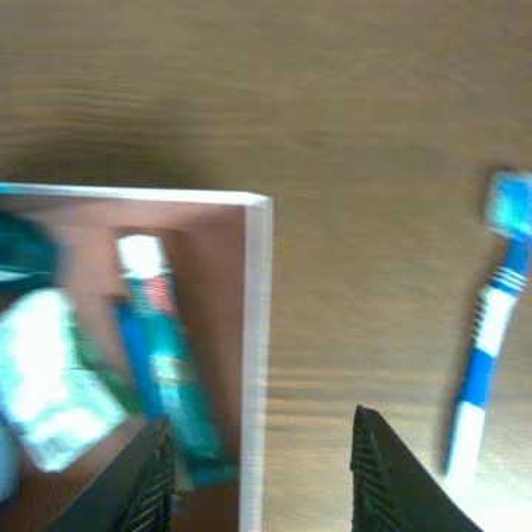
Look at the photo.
[request] how far r the fingers from the blue toothbrush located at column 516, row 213
[reply] 0.265 meters
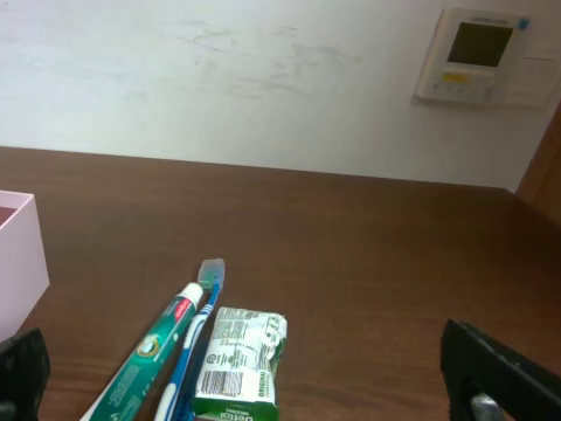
[request] how far r the fingers from the toothbrush located at column 210, row 278
[reply] 0.262 meters
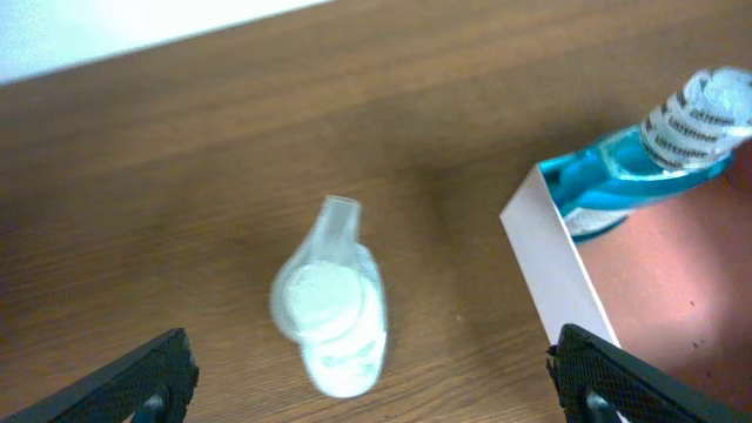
[request] how far r the fingers from the blue bottle
[reply] 0.161 meters
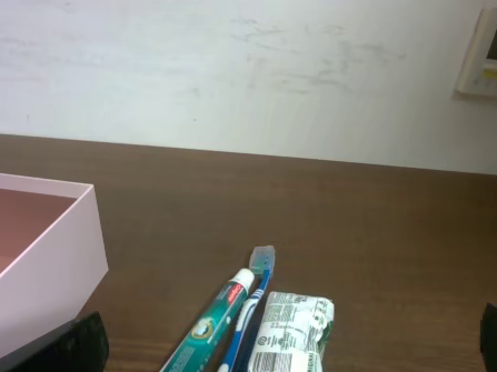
[request] how far r the fingers from the toothbrush located at column 261, row 264
[reply] 0.262 meters
